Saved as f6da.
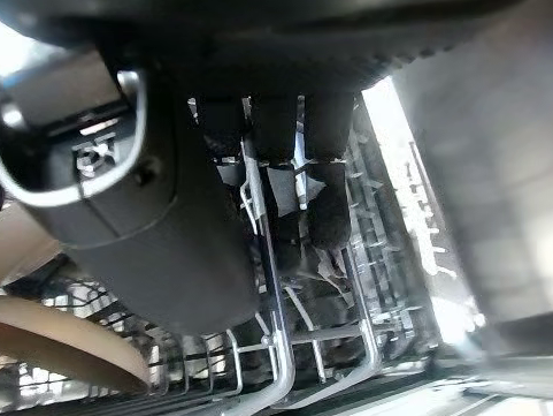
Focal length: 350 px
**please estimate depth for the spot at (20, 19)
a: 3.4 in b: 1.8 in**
b

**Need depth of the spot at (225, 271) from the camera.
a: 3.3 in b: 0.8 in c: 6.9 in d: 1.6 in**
a

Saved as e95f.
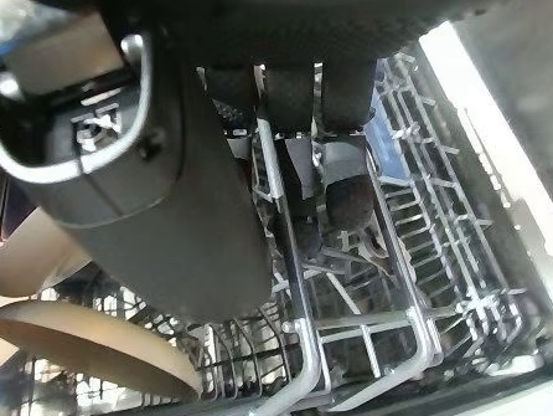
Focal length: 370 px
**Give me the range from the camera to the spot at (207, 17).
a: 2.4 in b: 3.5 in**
a

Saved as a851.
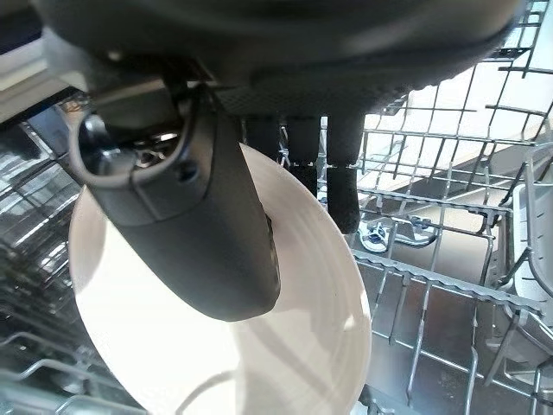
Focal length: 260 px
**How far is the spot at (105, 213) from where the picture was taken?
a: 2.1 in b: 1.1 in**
a

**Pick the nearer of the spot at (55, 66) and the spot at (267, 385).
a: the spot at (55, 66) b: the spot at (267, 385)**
a

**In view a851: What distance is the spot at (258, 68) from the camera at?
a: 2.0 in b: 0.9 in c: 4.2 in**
a

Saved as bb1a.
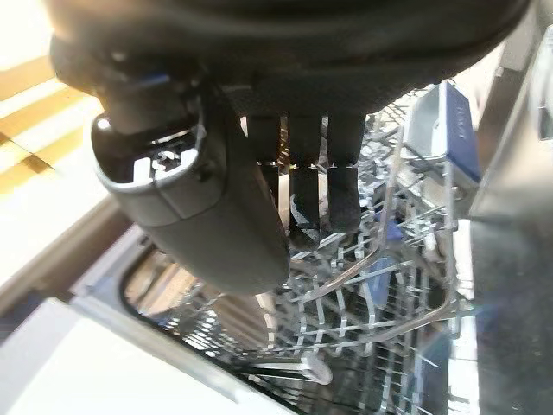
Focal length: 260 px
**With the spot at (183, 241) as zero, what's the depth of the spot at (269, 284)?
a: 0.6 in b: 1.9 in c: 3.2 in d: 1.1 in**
d

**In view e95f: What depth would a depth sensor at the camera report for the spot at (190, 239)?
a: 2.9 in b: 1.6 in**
a

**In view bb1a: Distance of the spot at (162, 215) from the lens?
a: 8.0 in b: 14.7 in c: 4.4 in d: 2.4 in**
d

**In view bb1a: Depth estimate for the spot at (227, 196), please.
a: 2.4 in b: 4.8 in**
a

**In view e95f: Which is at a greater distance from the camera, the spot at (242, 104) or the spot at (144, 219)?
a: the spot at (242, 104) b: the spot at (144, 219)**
a

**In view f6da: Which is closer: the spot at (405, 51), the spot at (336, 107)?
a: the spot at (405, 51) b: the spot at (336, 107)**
a

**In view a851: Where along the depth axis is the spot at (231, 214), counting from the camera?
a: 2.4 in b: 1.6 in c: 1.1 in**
a

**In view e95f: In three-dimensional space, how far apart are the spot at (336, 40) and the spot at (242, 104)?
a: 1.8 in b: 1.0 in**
a

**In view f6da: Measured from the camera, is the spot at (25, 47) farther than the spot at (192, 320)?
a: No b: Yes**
a

